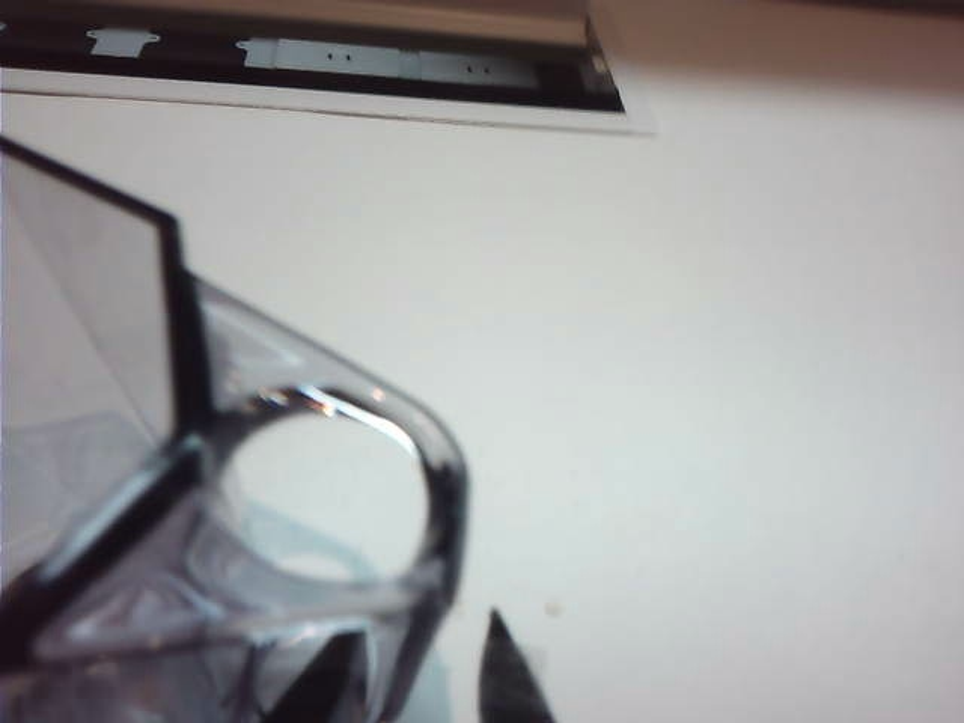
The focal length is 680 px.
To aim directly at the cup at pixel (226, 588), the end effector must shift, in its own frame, down.
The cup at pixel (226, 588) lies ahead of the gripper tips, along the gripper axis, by 0.054 m.
